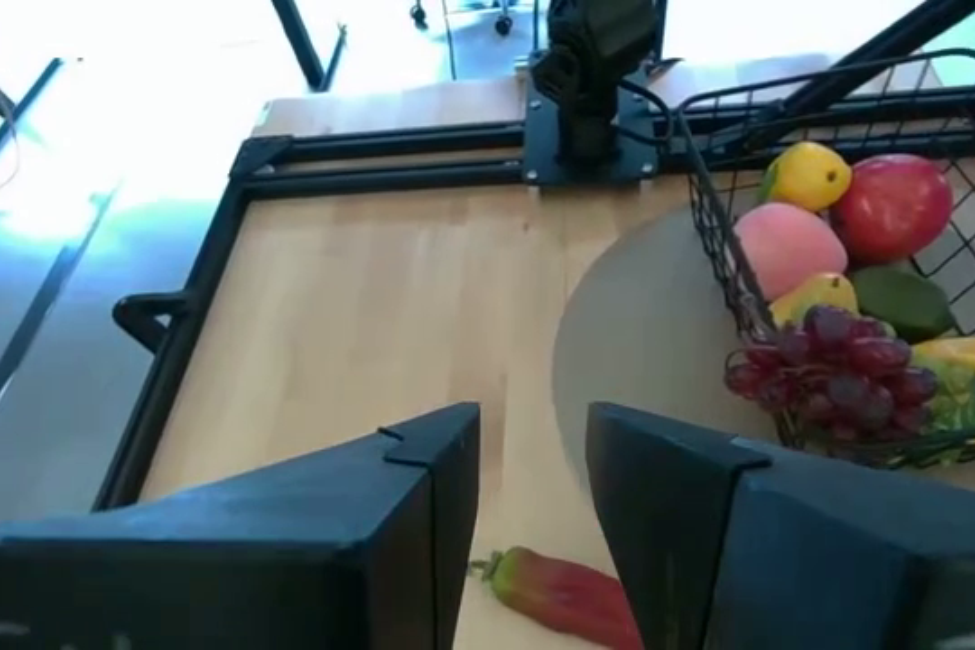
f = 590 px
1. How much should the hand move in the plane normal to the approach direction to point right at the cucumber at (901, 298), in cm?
28.2 to the right and 6.1 down
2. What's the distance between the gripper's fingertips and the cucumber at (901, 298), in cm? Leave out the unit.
41.2
